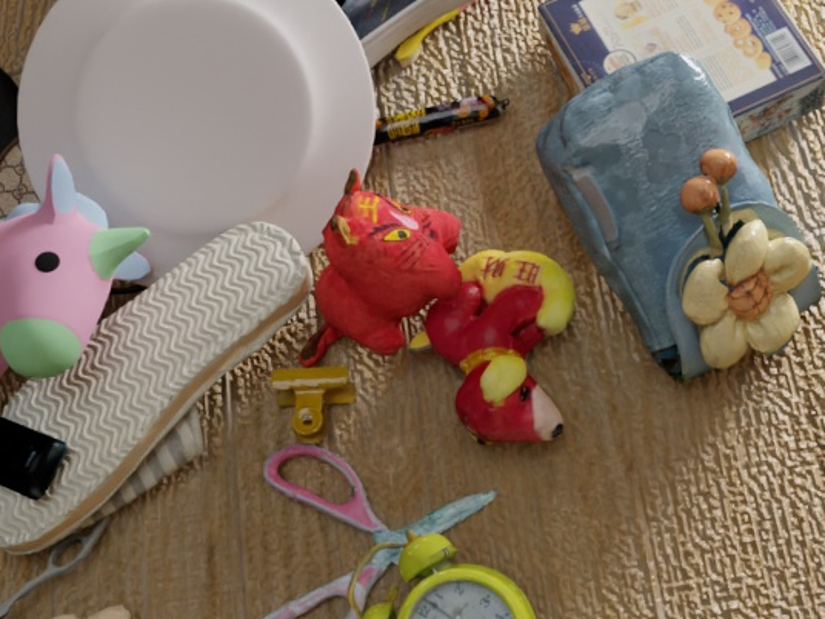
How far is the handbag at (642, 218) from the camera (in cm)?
84.4
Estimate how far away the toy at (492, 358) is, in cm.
88.4
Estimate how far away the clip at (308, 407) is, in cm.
90.7
